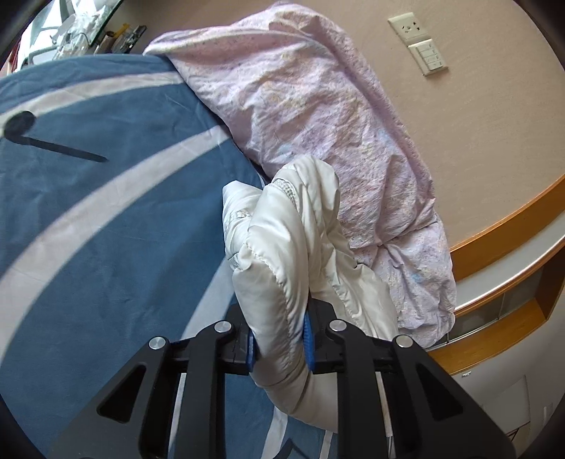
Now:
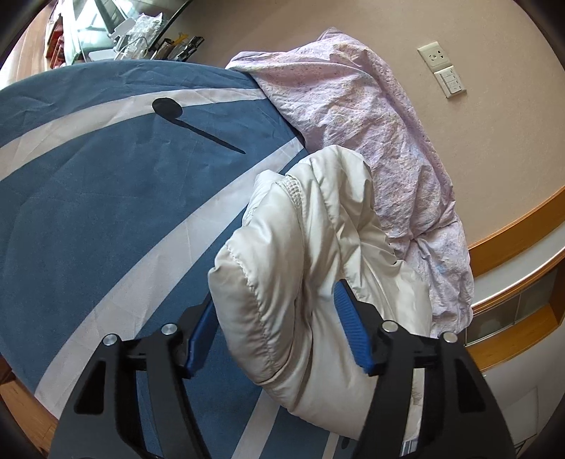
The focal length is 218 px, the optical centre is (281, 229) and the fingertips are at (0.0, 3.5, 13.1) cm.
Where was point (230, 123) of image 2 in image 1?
[100, 121]
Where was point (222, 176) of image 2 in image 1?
[55, 205]
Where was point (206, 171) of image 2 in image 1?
[37, 202]
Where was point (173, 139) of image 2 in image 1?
[10, 167]
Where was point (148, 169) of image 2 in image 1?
out of view
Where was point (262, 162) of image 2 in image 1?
[133, 170]
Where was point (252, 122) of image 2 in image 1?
[141, 114]
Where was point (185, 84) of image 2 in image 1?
[54, 85]
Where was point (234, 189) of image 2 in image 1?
[70, 221]
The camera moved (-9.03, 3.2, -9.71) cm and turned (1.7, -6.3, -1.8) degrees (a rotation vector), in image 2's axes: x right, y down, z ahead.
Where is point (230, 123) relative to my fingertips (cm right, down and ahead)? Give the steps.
Same point in image 1: (100, 121)
Lens distortion: too large to triangulate
Estimated depth ≈ 25.1 cm
Right of the camera ≈ -6.6 cm
Down from the camera ≈ -13.7 cm
From the fingertips = (right, down, depth) - fingertips = (-6.6, -13.7, 25.1) - (0.0, 3.5, 13.1) = (-6.6, -17.2, 12.0) cm
Between the fingers? no
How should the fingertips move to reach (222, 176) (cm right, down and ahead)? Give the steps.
Same point in image 1: (55, 205)
Lens distortion: too large to triangulate
Estimated depth ≈ 20.4 cm
Right of the camera ≈ -5.8 cm
Down from the camera ≈ -5.2 cm
From the fingertips = (right, down, depth) - fingertips = (-5.8, -5.2, 20.4) - (0.0, 3.5, 13.1) = (-5.8, -8.7, 7.3) cm
Between the fingers? no
